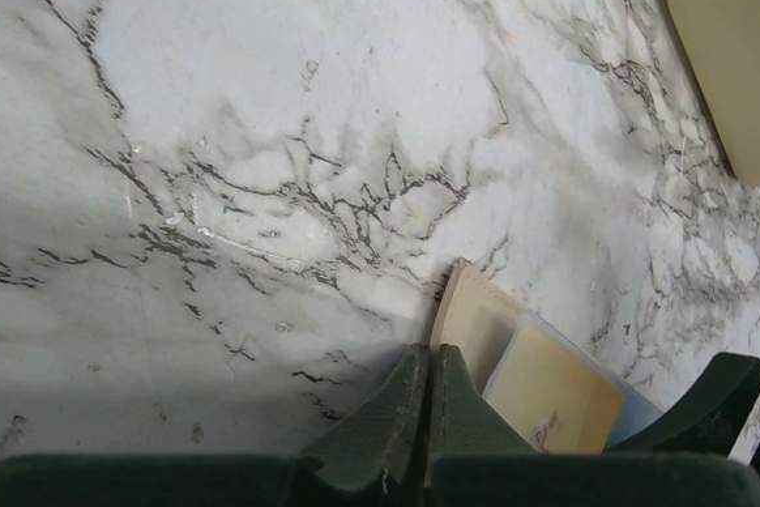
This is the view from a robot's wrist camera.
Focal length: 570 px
The cream oval tray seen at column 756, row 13 sideways from the fingers: how far?
right 0.124 m
how far do the fingers have to go forward to get to the cream oval tray
0.138 m
